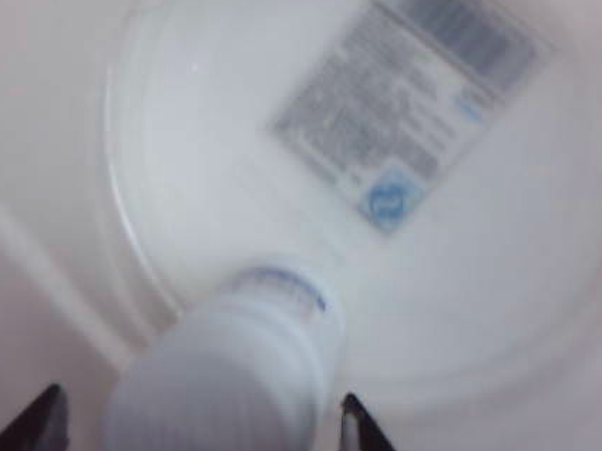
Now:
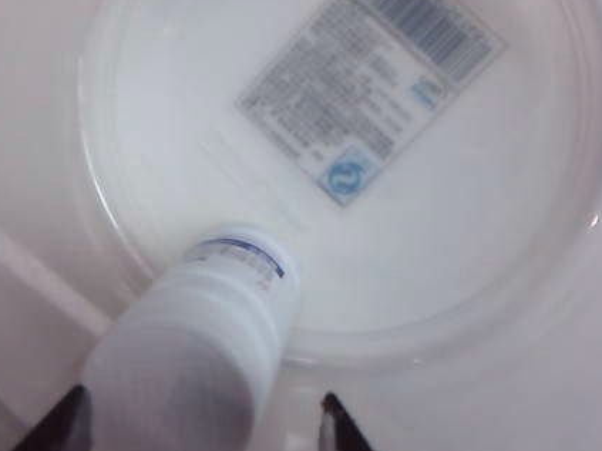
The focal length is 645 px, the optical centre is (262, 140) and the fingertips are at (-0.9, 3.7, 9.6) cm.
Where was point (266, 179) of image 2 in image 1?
[302, 207]
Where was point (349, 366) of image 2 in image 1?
[401, 412]
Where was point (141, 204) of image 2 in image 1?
[170, 236]
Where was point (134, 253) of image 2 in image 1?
[161, 287]
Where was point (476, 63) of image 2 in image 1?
[523, 70]
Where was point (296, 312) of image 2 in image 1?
[341, 353]
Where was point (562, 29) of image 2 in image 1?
out of view
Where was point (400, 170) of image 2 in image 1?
[447, 191]
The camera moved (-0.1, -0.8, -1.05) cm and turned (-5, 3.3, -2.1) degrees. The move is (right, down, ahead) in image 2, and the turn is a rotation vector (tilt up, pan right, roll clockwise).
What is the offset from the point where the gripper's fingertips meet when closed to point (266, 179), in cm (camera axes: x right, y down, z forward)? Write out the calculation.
Same point in image 1: (302, 207)
Lens distortion: small
With the camera's turn undone = (302, 207) rotated by (5, -3.3, 2.1) degrees = (263, 151)
Parallax in y = 151 − 179 = -28 px
Pixels from centre = 151 − 140 = 11 px
Depth = (focal length × move down − pixels from centre × move ahead) ÷ parallax = (645 × (-0.8) − 11 × (-1.05)) ÷ (-28) = (-516 − (-11.55)) ÷ (-28) = -504.45 ÷ (-28) = 18.0 cm
Right of the camera = (x − centre x) × depth ÷ focal length = (266 − 262) × 18.0 ÷ 645 = 0.1 cm
Down from the camera = (y − centre y) × depth ÷ focal length = (179 − 140) × 18.0 ÷ 645 = 1.1 cm
Offset = (right, down, depth) − fingertips = (0.1, 1.1, 18.0) − (-0.9, 3.7, 9.6) = (1.0, -2.6, 8.4) cm
Between the fingers? no
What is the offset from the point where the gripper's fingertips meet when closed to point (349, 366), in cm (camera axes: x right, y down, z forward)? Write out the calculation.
Same point in image 1: (401, 412)
Lens distortion: small
With the camera's turn undone = (401, 412) rotated by (5, -3.3, 2.1) degrees = (350, 350)
Parallax in y = 350 − 366 = -16 px
Pixels from centre = 350 − 140 = 210 px
Depth = (focal length × move down − pixels from centre × move ahead) ÷ parallax = (645 × (-0.8) − 210 × (-1.05)) ÷ (-16) = (-516 − (-220.5)) ÷ (-16) = -295.5 ÷ (-16) = 18.5 cm
Right of the camera = (x − centre x) × depth ÷ focal length = (349 − 262) × 18.5 ÷ 645 = 2.5 cm
Down from the camera = (y − centre y) × depth ÷ focal length = (366 − 140) × 18.5 ÷ 645 = 6.5 cm
Offset = (right, down, depth) − fingertips = (2.5, 6.5, 18.5) − (-0.9, 3.7, 9.6) = (3.4, 2.8, 8.9) cm
Between the fingers? no
